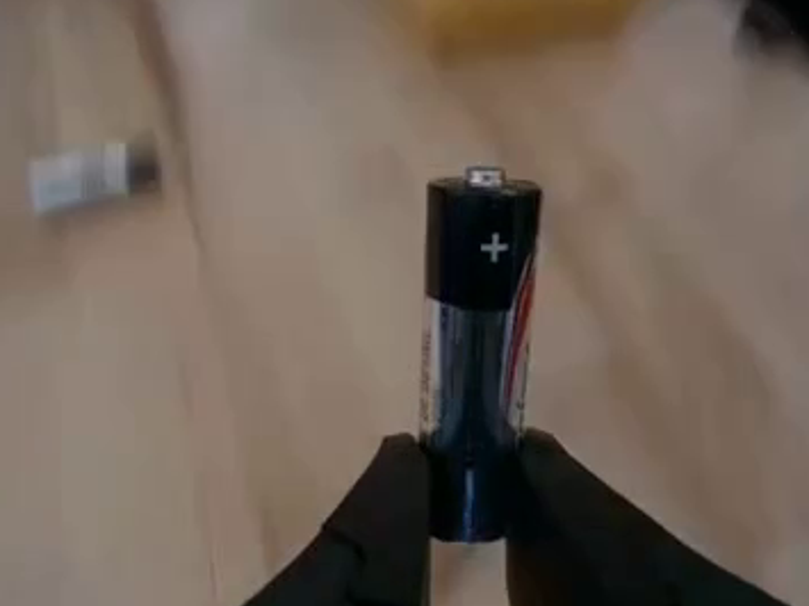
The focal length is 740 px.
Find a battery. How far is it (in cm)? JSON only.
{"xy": [484, 208], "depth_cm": 8.5}
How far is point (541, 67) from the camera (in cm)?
37.3
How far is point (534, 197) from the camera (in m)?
0.087
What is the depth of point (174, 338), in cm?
25.4
